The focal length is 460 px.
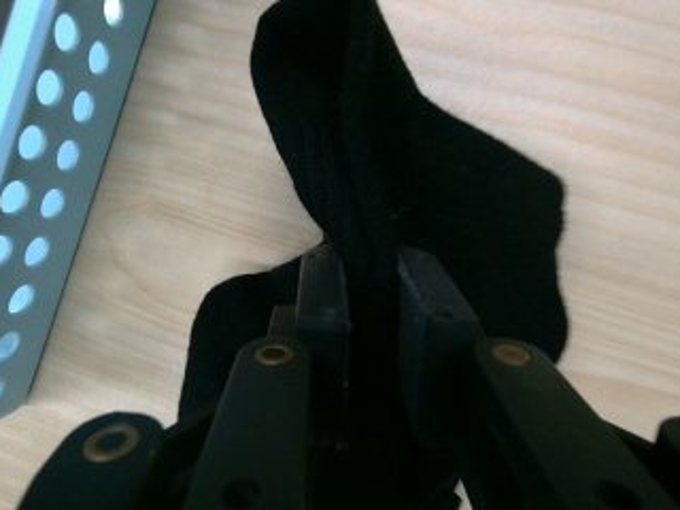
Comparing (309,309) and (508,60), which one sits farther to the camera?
(508,60)

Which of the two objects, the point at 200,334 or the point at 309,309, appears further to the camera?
the point at 200,334

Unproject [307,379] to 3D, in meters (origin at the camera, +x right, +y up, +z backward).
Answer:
(-0.005, -0.018, -0.066)

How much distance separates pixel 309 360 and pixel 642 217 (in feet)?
0.416

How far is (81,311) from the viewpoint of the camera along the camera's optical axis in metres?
0.154

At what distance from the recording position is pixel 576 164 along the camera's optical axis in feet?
0.481

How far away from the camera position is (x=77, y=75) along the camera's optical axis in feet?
0.410

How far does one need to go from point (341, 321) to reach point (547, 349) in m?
0.088

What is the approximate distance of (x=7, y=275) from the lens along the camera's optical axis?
123mm

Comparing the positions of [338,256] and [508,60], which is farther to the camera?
[508,60]

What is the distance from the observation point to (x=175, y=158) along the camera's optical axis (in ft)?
0.500

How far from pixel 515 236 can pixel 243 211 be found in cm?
8.5

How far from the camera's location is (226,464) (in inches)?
1.97

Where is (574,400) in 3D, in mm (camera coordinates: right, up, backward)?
(31, -19, -62)

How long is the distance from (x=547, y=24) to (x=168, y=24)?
0.123 meters

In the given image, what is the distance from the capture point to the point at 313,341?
77mm

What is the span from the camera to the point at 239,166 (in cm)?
15.2

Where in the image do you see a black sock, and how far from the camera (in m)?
[470,202], 0.136 m
